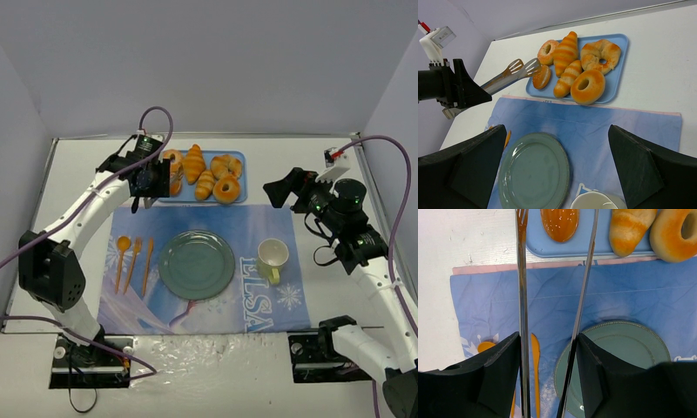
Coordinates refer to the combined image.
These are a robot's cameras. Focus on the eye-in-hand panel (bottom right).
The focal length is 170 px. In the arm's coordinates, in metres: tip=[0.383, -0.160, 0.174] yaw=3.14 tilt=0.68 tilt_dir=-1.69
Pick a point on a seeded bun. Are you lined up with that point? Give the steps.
Seeded bun: pixel (558, 222)
Going straight down, the gripper lands at: (545, 307)
Gap right in the image ≈ 0.019 m
Gap up in the image ≈ 0.124 m
Image right, in the arm's axes = (cos(yaw), sin(yaw)) = (cos(3.14), sin(3.14)) = (-1.000, 0.002)
Image up, in the arm's axes = (-sin(yaw), cos(yaw)) = (-0.002, -1.000)
Move = gap right × image right + gap up × image up = 0.019 × (-1.000, 0.002) + 0.124 × (-0.002, -1.000) = (-0.019, -0.124) m
Goal = tip + move = (0.383, -0.160) + (-0.019, -0.124) = (0.364, -0.284) m
Length of the move = √((-0.019)² + (-0.124)²) = 0.125 m
Lined up (within 0.02 m)? 0.125 ≥ 0.02, so no
